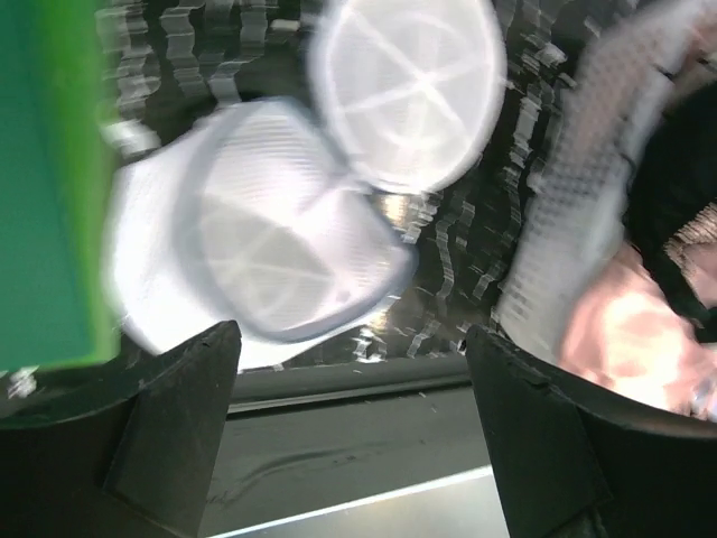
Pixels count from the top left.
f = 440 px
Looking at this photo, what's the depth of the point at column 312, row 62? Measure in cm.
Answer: Its depth is about 29.2 cm.
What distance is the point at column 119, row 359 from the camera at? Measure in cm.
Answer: Roughly 30.8 cm.
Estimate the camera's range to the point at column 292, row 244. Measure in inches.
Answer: 11.7 in or so.
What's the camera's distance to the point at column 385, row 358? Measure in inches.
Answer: 16.2 in, roughly.
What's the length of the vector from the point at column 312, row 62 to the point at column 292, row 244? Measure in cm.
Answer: Looks like 12.3 cm.
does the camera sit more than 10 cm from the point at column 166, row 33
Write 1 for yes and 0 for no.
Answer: 1
